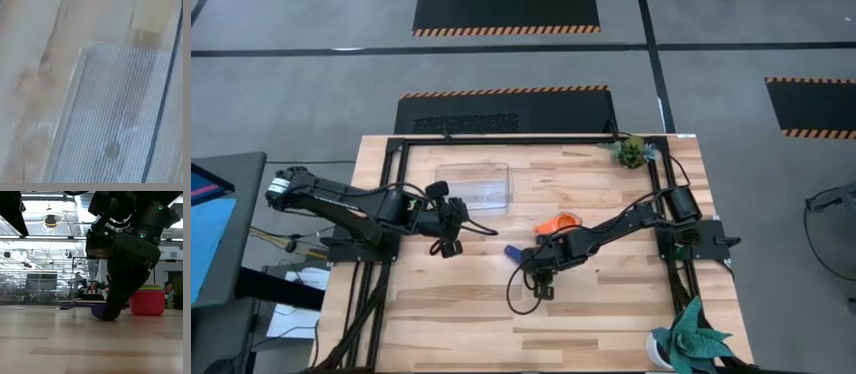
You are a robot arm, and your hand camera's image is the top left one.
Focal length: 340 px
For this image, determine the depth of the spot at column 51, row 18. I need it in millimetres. Approx. 405 mm.
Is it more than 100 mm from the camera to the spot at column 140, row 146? Yes.
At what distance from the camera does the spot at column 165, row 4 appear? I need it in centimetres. Approx. 33.9 cm.
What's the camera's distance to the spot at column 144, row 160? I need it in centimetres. Approx. 30.3 cm.
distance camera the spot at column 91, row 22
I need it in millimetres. Approx. 377 mm.
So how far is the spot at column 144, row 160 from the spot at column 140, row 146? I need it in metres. Approx. 0.013 m.
